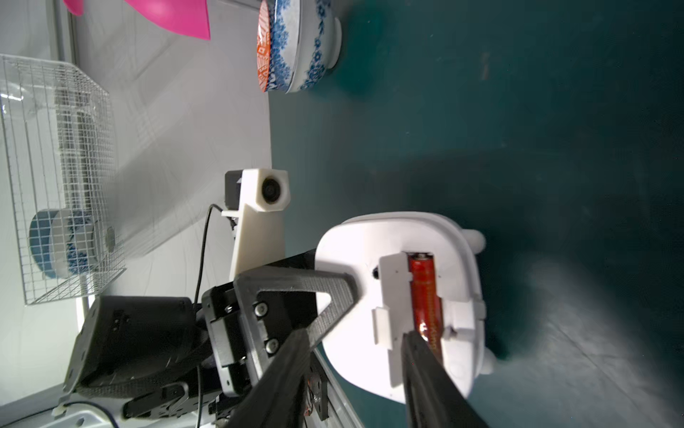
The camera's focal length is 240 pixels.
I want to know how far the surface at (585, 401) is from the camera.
That's 9.8 cm.

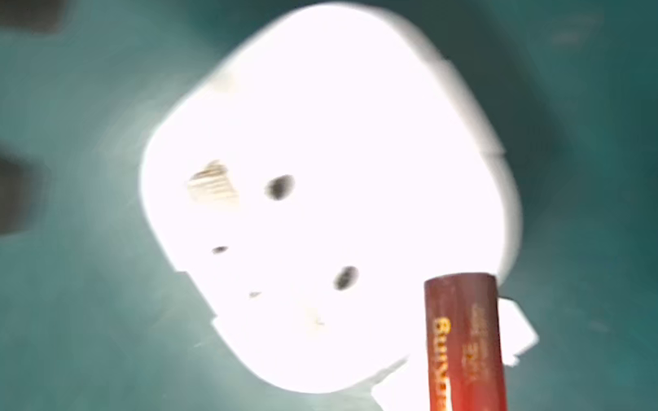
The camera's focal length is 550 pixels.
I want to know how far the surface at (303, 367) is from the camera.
That's 20.3 cm.

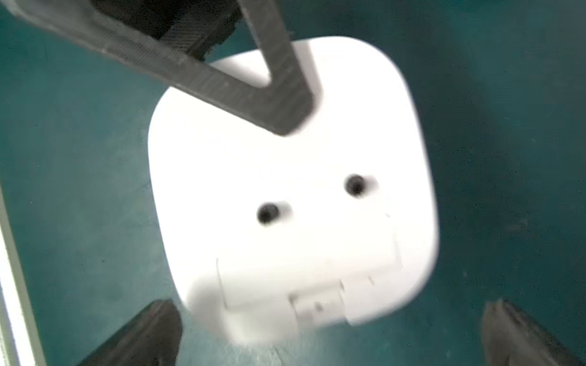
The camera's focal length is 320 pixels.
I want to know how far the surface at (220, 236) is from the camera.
That's 11.0 cm.

